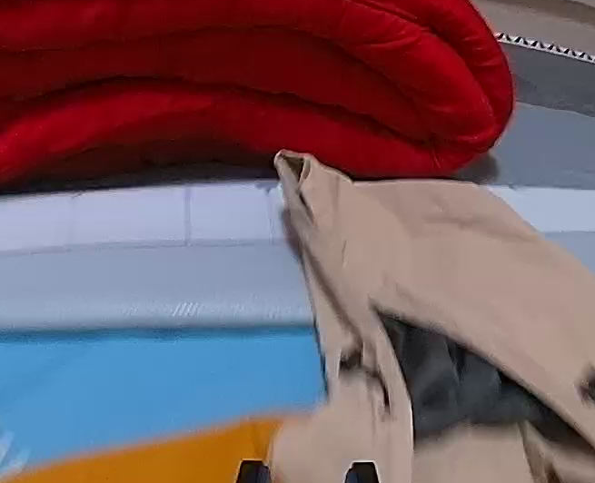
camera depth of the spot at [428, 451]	11.5 inches
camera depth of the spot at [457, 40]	16.9 inches
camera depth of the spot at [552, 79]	32.3 inches
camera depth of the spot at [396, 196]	18.4 inches
